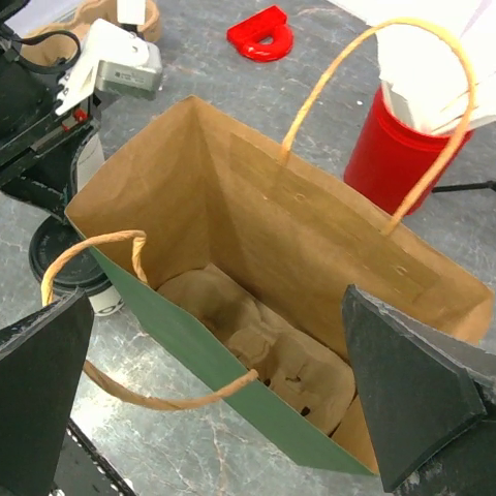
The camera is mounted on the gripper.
nearer to end effector the black lid vs the bag at pixel (245, 214) = bag
